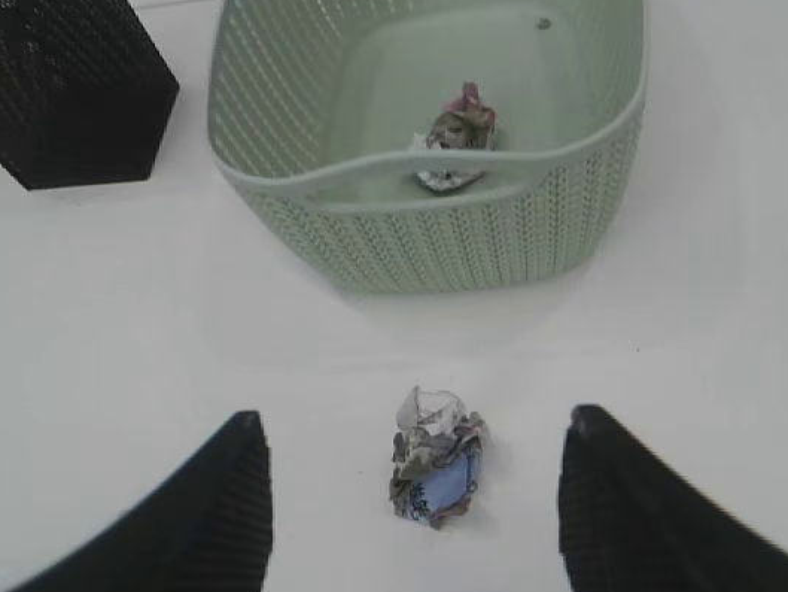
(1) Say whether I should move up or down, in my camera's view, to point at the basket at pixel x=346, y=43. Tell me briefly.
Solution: Head up to aim at the basket at pixel x=346, y=43.
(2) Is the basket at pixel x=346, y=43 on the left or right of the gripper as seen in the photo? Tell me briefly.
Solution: Pretty sure it's left.
